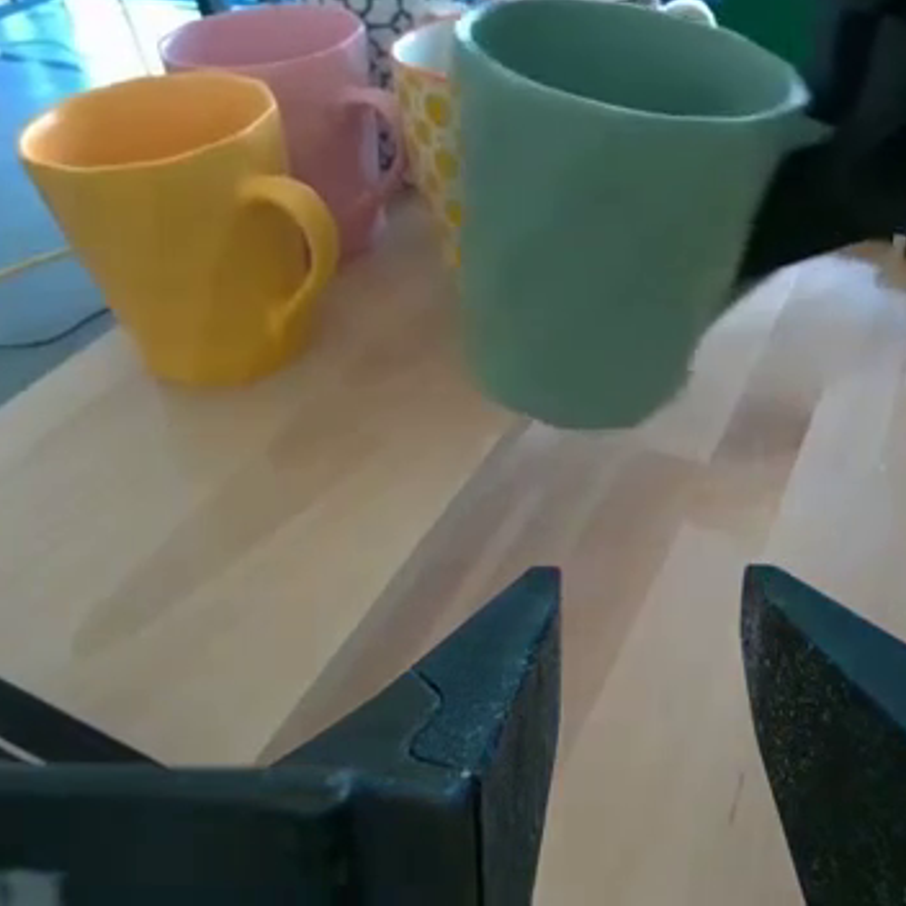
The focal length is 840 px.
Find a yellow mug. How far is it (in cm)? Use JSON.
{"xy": [166, 253], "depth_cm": 29.3}
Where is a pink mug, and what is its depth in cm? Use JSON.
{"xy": [333, 129], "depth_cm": 36.0}
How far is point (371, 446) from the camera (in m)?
0.312
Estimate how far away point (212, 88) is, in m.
0.323
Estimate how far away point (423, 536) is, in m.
0.279
